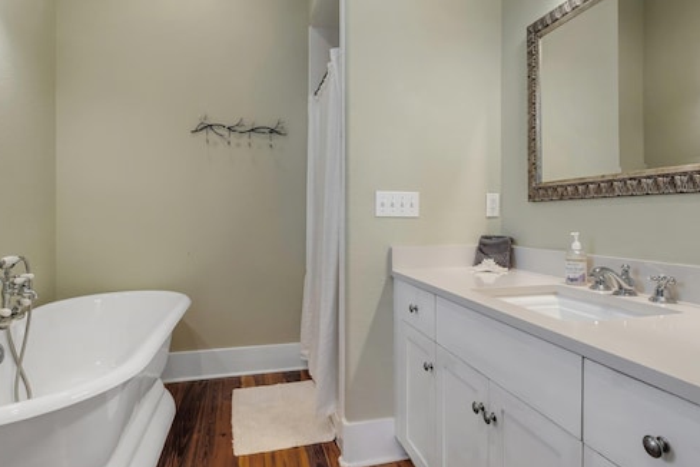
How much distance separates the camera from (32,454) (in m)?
1.18

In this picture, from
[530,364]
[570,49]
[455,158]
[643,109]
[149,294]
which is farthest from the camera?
[149,294]

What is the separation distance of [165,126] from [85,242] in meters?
0.89

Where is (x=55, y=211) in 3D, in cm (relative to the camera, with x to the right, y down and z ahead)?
(-182, -14, 253)

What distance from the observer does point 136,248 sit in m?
2.66

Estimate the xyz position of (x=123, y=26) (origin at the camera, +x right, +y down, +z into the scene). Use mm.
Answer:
(-1458, -1345, 2568)

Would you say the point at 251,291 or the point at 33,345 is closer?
the point at 33,345

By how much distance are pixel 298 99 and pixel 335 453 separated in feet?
7.30

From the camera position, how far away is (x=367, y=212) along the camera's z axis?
1735mm

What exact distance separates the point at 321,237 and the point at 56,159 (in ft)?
5.73

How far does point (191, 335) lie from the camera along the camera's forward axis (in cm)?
277

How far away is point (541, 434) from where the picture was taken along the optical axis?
0.88 m

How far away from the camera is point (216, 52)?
8.87ft

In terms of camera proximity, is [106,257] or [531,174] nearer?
[531,174]

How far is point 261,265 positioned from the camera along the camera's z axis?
113 inches

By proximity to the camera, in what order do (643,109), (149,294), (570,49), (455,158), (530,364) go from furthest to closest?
(149,294), (455,158), (570,49), (643,109), (530,364)

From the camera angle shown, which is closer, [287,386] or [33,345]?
[33,345]

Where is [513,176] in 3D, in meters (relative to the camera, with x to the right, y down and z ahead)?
(0.77, -0.27, 1.80)

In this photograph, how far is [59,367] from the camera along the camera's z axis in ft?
7.25

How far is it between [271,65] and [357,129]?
4.73 feet

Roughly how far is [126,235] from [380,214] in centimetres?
182

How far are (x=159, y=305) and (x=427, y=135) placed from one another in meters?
1.85

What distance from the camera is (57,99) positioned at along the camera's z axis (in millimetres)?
2508
